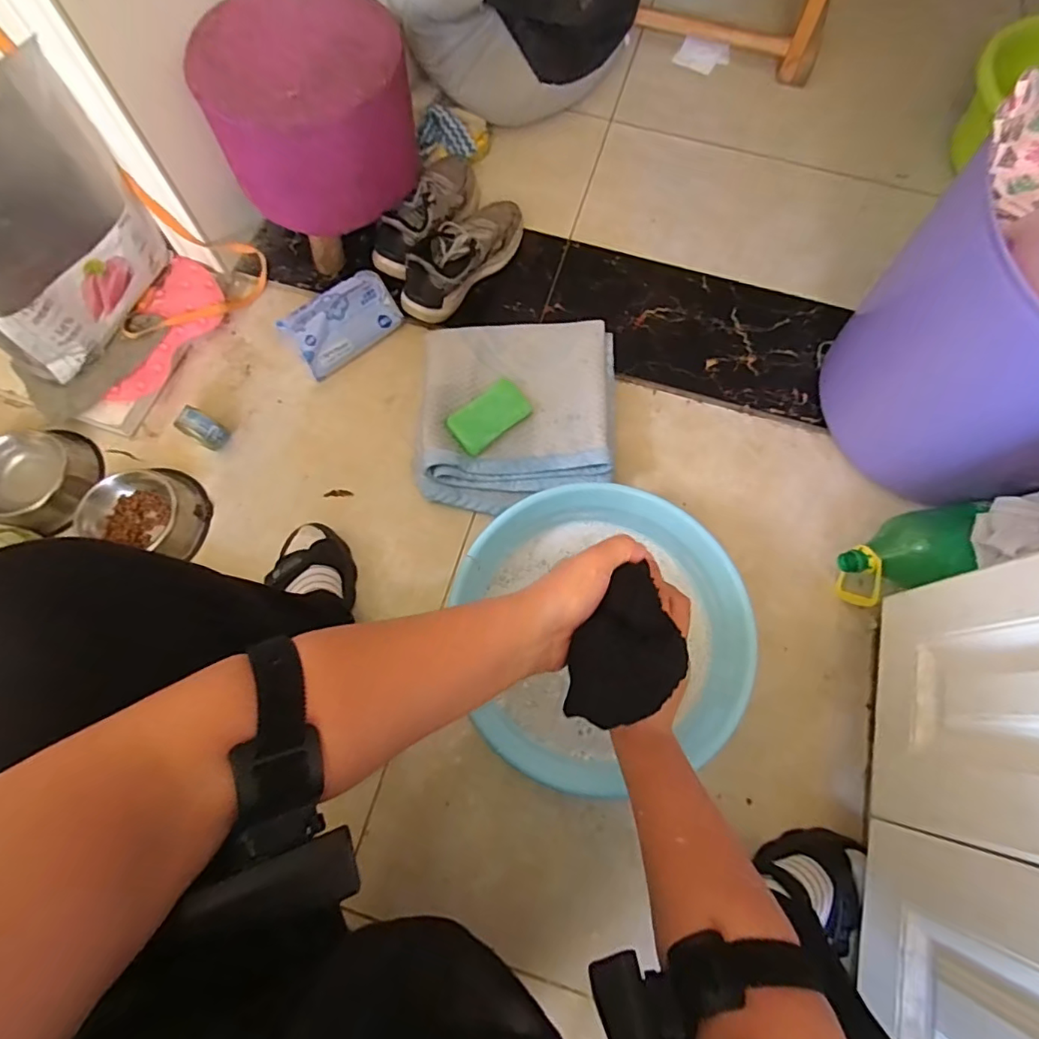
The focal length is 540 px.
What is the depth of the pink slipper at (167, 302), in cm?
85.6
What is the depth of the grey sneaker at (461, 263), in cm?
88.5
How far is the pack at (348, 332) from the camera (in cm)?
84.9
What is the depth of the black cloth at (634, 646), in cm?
34.6
